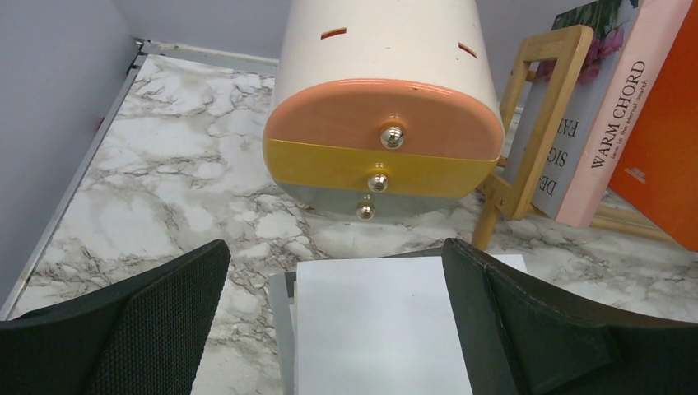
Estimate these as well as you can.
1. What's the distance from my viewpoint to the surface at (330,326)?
It's 8.1 in away.
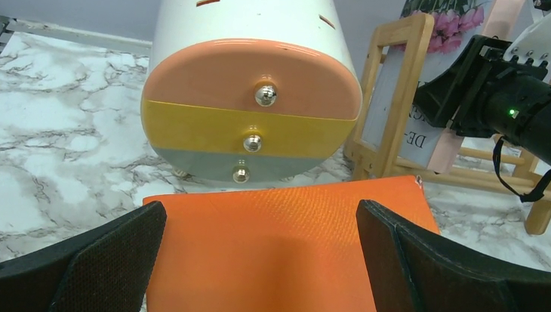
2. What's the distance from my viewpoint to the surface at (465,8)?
It's 13.8 in away.
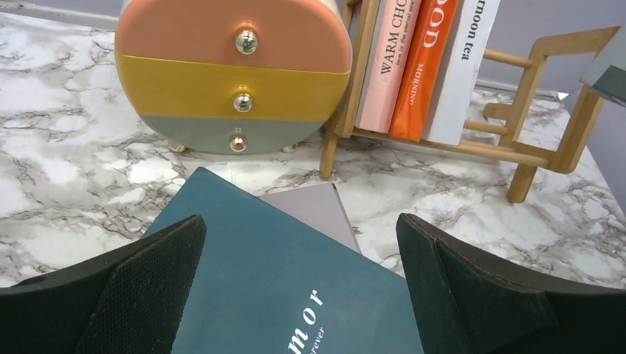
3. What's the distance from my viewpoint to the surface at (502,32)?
It's 23.8 in away.
